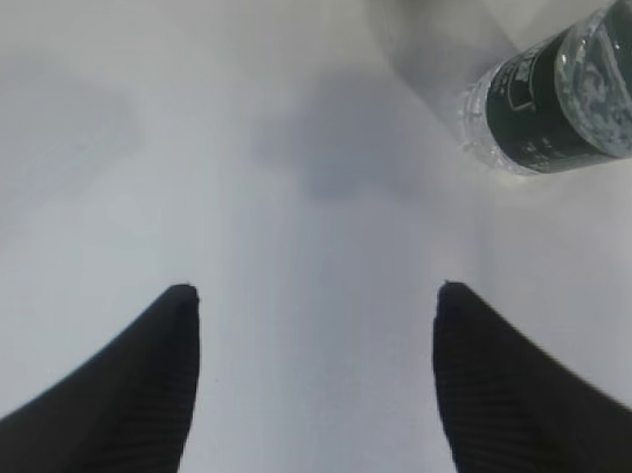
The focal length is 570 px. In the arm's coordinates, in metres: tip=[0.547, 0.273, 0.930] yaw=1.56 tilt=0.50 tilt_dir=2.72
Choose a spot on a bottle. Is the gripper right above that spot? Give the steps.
Bottle: pixel (588, 98)
Going straight down, the gripper lands at: (247, 270)
Error right in the image: about 0.104 m
Error up in the image: about 0.063 m
Image right, in the arm's axes = (cos(yaw), sin(yaw)) = (cos(1.56), sin(1.56)) = (0.011, 1.000)
Image up, in the arm's axes = (-sin(yaw), cos(yaw)) = (-1.000, 0.011)
Move = error right * image right + error up * image up = 0.104 * (0.011, 1.000) + 0.063 * (-1.000, 0.011) = (-0.062, 0.105) m
New position = tip + move = (0.547, 0.273) + (-0.062, 0.105) = (0.485, 0.378) m
Distance to move = sqrt((-0.062)^2 + 0.105^2) = 0.122 m
Lined up (within 0.02 m)? 0.122 >= 0.02, so no
